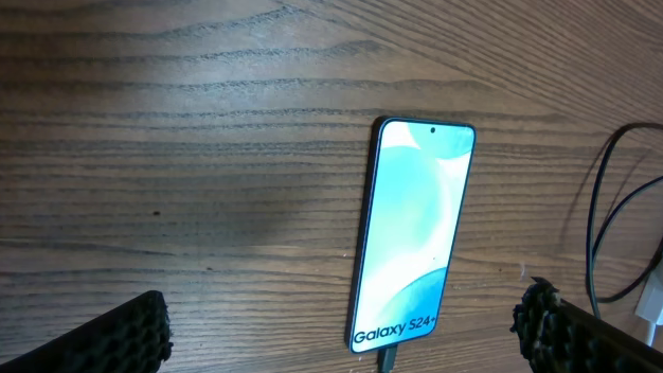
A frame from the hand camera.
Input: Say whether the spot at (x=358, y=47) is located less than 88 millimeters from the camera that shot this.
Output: No
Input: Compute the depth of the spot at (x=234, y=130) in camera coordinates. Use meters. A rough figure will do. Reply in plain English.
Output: The spot at (x=234, y=130) appears at a camera distance of 0.16 meters.
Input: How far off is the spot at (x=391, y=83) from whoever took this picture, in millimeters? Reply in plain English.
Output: The camera sees the spot at (x=391, y=83) at a depth of 194 millimeters.
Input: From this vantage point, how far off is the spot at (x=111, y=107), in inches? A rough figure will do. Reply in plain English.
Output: The camera sees the spot at (x=111, y=107) at a depth of 6 inches.
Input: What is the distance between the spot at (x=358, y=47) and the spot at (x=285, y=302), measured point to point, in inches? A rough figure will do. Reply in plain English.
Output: The spot at (x=358, y=47) and the spot at (x=285, y=302) sit about 6 inches from each other.
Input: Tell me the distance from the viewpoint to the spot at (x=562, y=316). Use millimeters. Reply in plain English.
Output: Seen from the camera, the spot at (x=562, y=316) lies at a depth of 76 millimeters.
